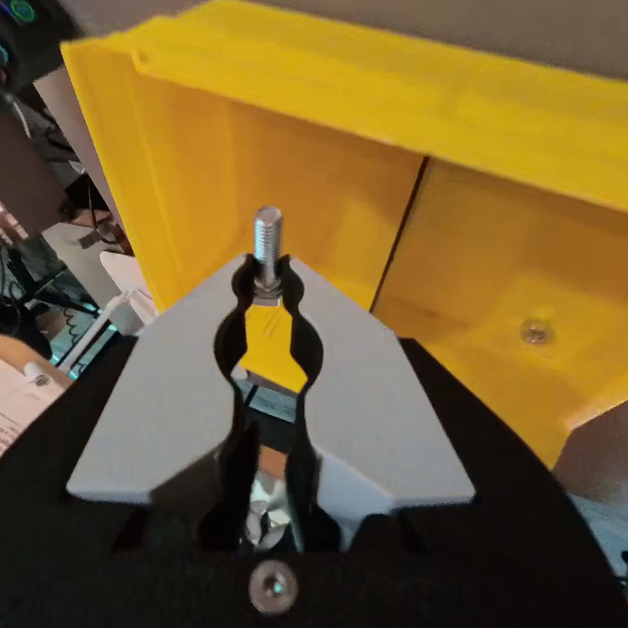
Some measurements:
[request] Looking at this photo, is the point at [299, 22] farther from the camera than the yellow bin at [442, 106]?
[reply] Yes
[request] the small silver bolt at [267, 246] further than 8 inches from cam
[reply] No
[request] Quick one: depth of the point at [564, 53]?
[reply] Roughly 7.3 inches
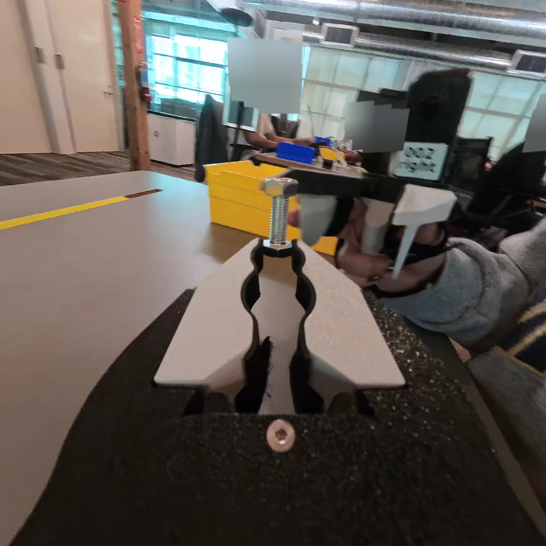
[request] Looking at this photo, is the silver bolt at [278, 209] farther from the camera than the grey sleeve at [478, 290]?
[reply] No
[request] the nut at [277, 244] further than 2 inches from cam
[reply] Yes
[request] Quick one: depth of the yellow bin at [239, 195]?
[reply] Roughly 16.8 inches
